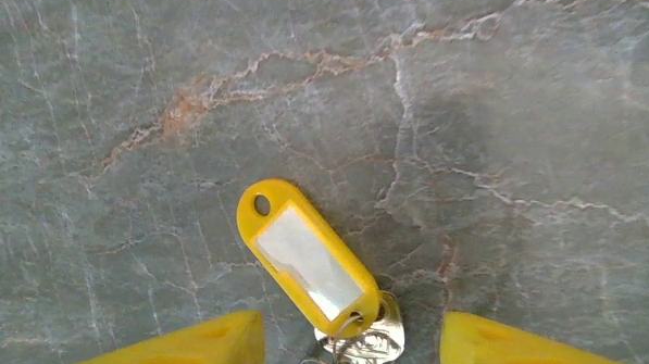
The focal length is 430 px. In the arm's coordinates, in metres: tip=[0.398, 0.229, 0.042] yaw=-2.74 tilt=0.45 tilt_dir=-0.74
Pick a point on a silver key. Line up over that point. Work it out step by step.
Silver key: at (383, 343)
Going straight down, the gripper lands at: (367, 304)
Gap right in the picture ≈ 0.004 m
Gap up in the picture ≈ -0.011 m
Picture right, in the arm's axes = (cos(yaw), sin(yaw)) = (cos(-2.74), sin(-2.74)) = (-0.920, -0.391)
Picture up, in the arm's axes = (-sin(yaw), cos(yaw)) = (0.391, -0.920)
Move = gap right * picture right + gap up * picture up = 0.004 * (-0.920, -0.391) + (-0.011) * (0.391, -0.920) = (-0.008, 0.009) m
New position = tip + move = (0.398, 0.229) + (-0.008, 0.009) = (0.390, 0.238) m
Length of the move = sqrt((-0.008)^2 + 0.009^2) = 0.012 m
Lined up before the move (within 0.02 m)? 0.012 < 0.02, so yes
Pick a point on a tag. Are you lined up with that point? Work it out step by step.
Tag: at (310, 265)
Going straight down, the gripper lands at: (367, 304)
Gap right in the picture ≈ -0.015 m
Gap up in the picture ≈ 0.010 m
Picture right, in the arm's axes = (cos(yaw), sin(yaw)) = (cos(-2.74), sin(-2.74)) = (-0.920, -0.391)
Picture up, in the arm's axes = (-sin(yaw), cos(yaw)) = (0.391, -0.920)
Move = gap right * picture right + gap up * picture up = -0.015 * (-0.920, -0.391) + 0.010 * (0.391, -0.920) = (0.018, -0.003) m
New position = tip + move = (0.398, 0.229) + (0.018, -0.003) = (0.416, 0.226) m
Length of the move = sqrt(0.018^2 + (-0.003)^2) = 0.018 m
Lined up (within 0.02 m)? 0.018 < 0.02, so yes
